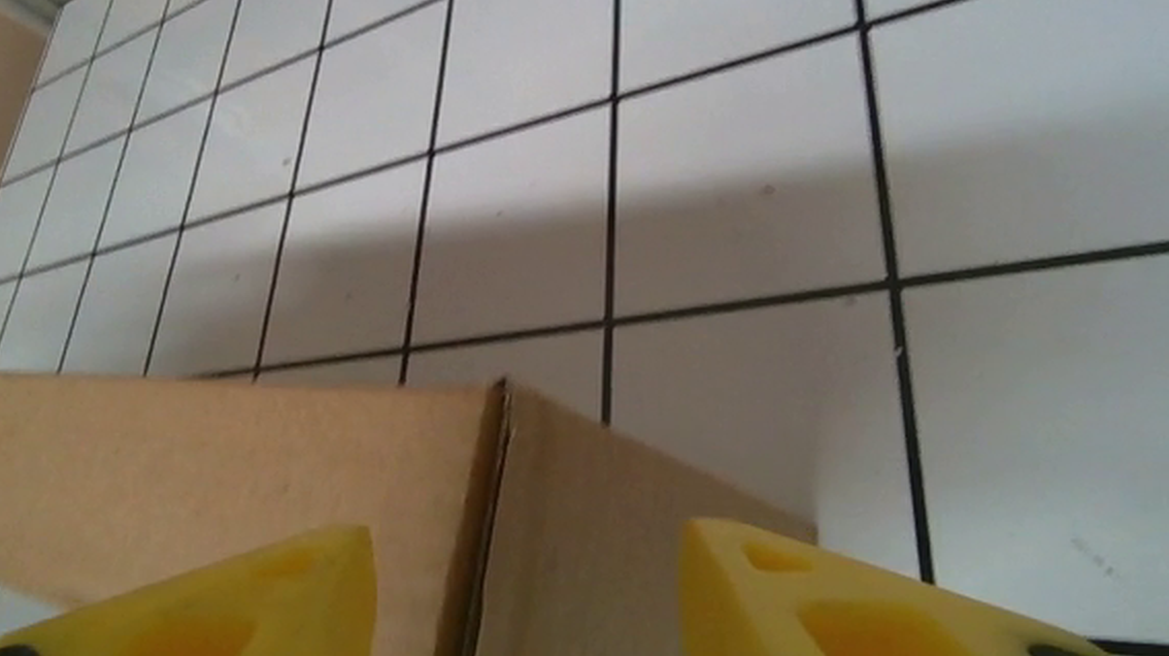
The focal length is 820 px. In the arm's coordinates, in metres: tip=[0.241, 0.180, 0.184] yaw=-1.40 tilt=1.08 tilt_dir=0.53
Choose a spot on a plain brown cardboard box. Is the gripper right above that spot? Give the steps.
Plain brown cardboard box: pixel (524, 525)
Spot straight below the gripper: (885, 641)
Gap right in the picture ≈ -0.015 m
Gap up in the picture ≈ 0.010 m
Picture right, in the arm's axes = (cos(yaw), sin(yaw)) = (cos(-1.40), sin(-1.40)) = (0.170, -0.985)
Picture up, in the arm's axes = (-sin(yaw), cos(yaw)) = (0.985, 0.170)
Move = gap right × picture right + gap up × picture up = -0.015 × (0.170, -0.985) + 0.010 × (0.985, 0.170) = (0.007, 0.016) m
Goal = tip + move = (0.241, 0.180) + (0.007, 0.016) = (0.248, 0.196) m
Length of the move = √(0.007² + 0.016²) = 0.017 m
Lined up (within 0.02 m)? 0.017 < 0.02, so yes
